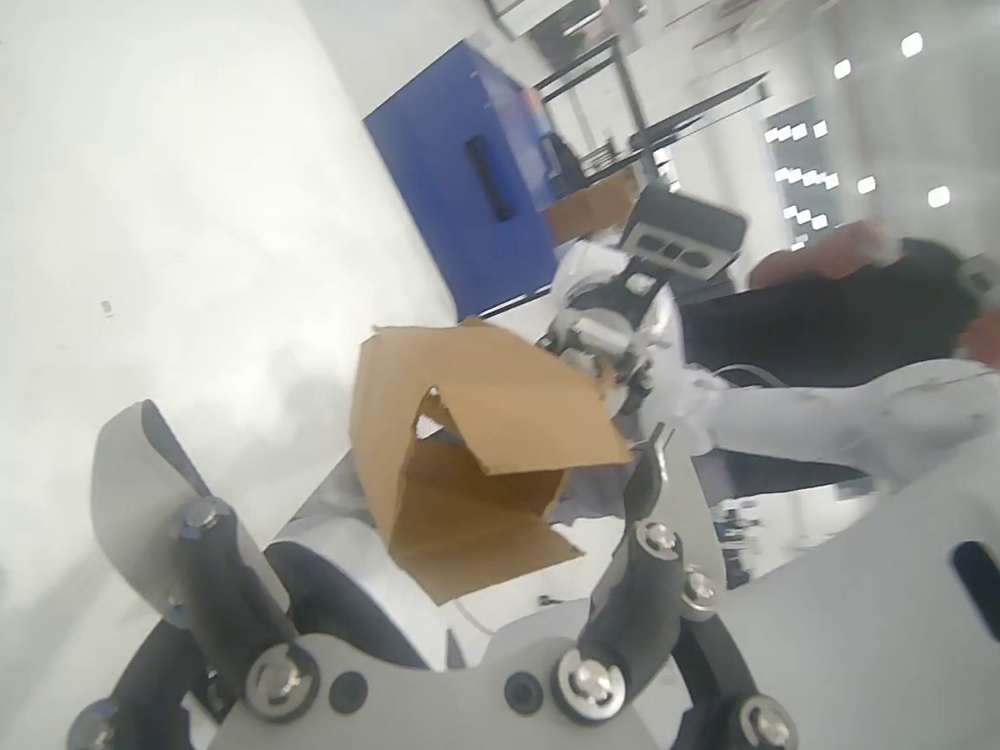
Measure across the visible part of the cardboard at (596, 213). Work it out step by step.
Real size ~ 8.6 cm
Endpoints: (585, 189), (603, 228)
Size in pixels = sqrt((603 - 585)**2 + (228 - 189)**2) = 43 px
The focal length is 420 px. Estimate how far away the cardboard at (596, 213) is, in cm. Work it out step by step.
Distance = focal length * real size / size in pixels = 420 * 8.6 / 43 = 84.0 cm
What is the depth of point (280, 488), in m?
0.36
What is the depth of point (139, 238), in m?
0.31
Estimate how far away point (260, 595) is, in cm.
7.0
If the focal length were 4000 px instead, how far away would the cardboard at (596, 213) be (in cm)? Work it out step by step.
Distance = focal length * real size / size in pixels = 4000 * 8.6 / 43 = 800.0 cm
